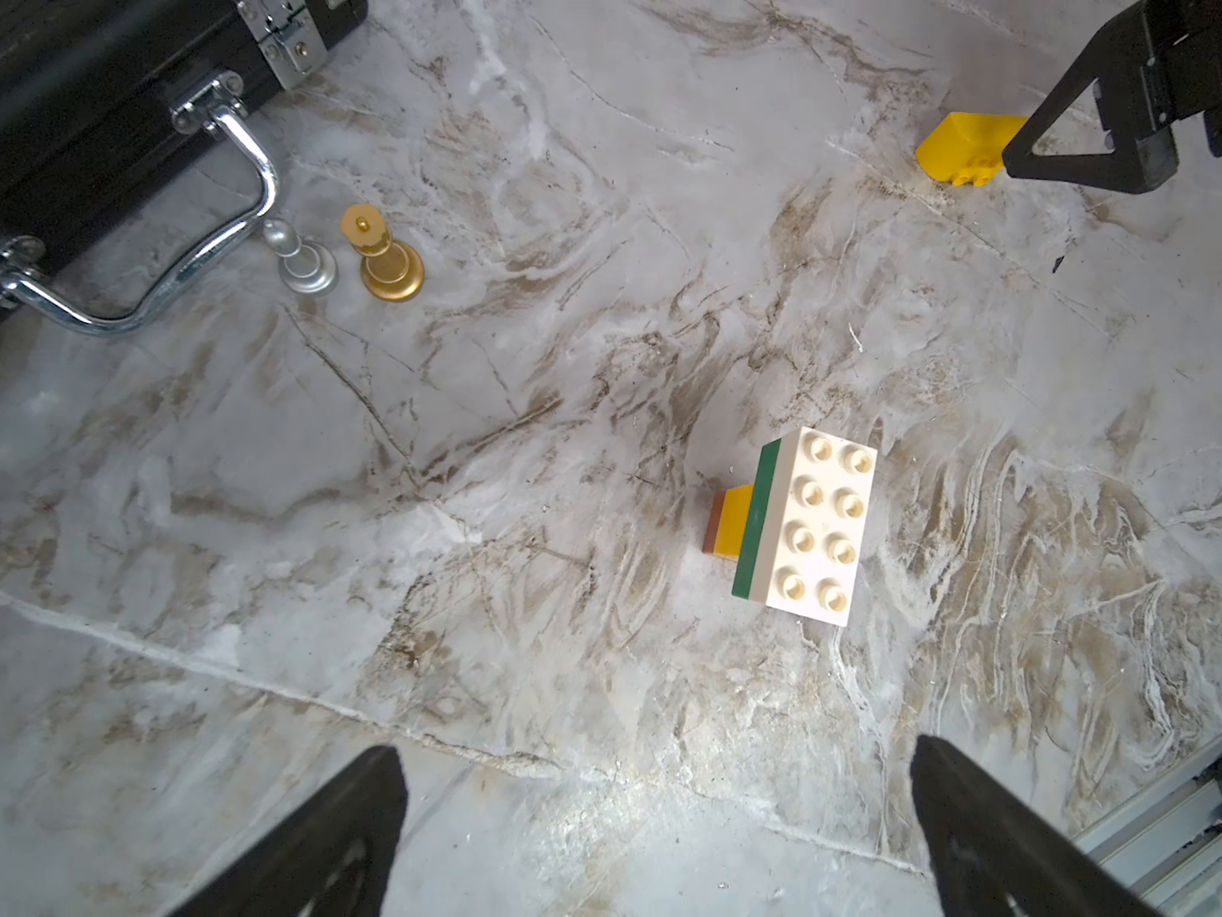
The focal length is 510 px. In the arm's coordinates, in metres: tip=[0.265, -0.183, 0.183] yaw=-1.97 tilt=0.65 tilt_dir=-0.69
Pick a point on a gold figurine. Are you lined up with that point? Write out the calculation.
Gold figurine: at (385, 259)
Spot straight below the gripper: (584, 633)
Error right in the image ≈ -0.098 m
Error up in the image ≈ 0.165 m
Image right, in the arm's axes = (cos(yaw), sin(yaw)) = (cos(-1.97), sin(-1.97)) = (-0.389, -0.921)
Image up, in the arm's axes = (-sin(yaw), cos(yaw)) = (0.921, -0.389)
Move = error right × image right + error up × image up = -0.098 × (-0.389, -0.921) + 0.165 × (0.921, -0.389) = (0.190, 0.026) m
Goal = tip + move = (0.265, -0.183) + (0.190, 0.026) = (0.455, -0.157) m
Distance to move = √(0.190² + 0.026²) = 0.192 m
Lined up (within 0.02 m)? 0.192 ≥ 0.02, so no
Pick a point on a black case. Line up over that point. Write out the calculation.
Black case: at (53, 102)
Spot straight below the gripper: (584, 633)
Error right in the image ≈ -0.203 m
Error up in the image ≈ 0.192 m
Image right, in the arm's axes = (cos(yaw), sin(yaw)) = (cos(-1.97), sin(-1.97)) = (-0.389, -0.921)
Image up, in the arm's axes = (-sin(yaw), cos(yaw)) = (0.921, -0.389)
Move = error right × image right + error up × image up = -0.203 × (-0.389, -0.921) + 0.192 × (0.921, -0.389) = (0.256, 0.112) m
Goal = tip + move = (0.265, -0.183) + (0.256, 0.112) = (0.521, -0.071) m
Distance to move = √(0.256² + 0.112²) = 0.279 m
Lined up before the move (within 0.02 m)? 0.279 ≥ 0.02, so no
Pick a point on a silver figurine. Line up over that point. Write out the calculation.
Silver figurine: at (301, 263)
Spot straight below the gripper: (584, 633)
Error right in the image ≈ -0.137 m
Error up in the image ≈ 0.165 m
Image right, in the arm's axes = (cos(yaw), sin(yaw)) = (cos(-1.97), sin(-1.97)) = (-0.389, -0.921)
Image up, in the arm's axes = (-sin(yaw), cos(yaw)) = (0.921, -0.389)
Move = error right × image right + error up × image up = -0.137 × (-0.389, -0.921) + 0.165 × (0.921, -0.389) = (0.205, 0.062) m
Goal = tip + move = (0.265, -0.183) + (0.205, 0.062) = (0.470, -0.121) m
Distance to move = √(0.205² + 0.062²) = 0.214 m
Lined up before the move (within 0.02 m)? 0.214 ≥ 0.02, so no
